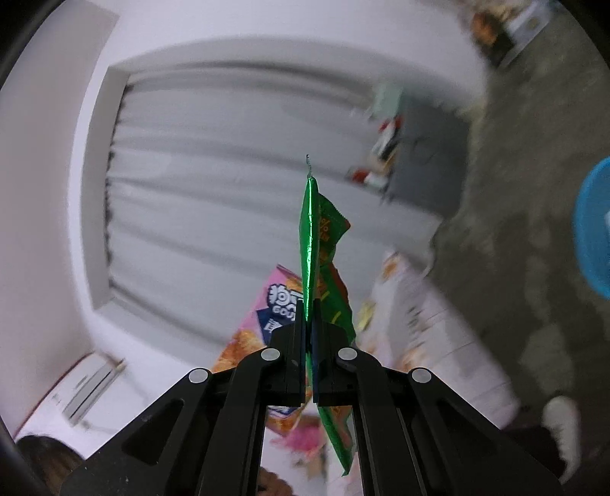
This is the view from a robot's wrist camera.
Tell me whether pixel 226,275 is closer to the camera than pixel 424,378. (Y/N)
Answer: N
Tell me whether pixel 499,171 is closer to the camera than pixel 137,156. (Y/N)
Answer: Y
Tell me whether pixel 124,157 is closer to the camera than pixel 493,210. (Y/N)
Answer: N
Find the distance between pixel 424,378 and pixel 226,275. (Unit: feet) Round it. Answer in a sentence.
Answer: The actual distance between pixel 424,378 and pixel 226,275 is close to 5 ft.
Quick check: how far is pixel 124,157 from pixel 407,227? (Unit: feet) Round it. Answer in a sentence.
Answer: In the real scene, pixel 124,157 and pixel 407,227 are separated by 7 ft, point to point.
camera to pixel 407,227 distance pls
(Unit: feet) Round it. Answer in a sentence.
Answer: Seen from the camera, pixel 407,227 lies at a depth of 4 ft.
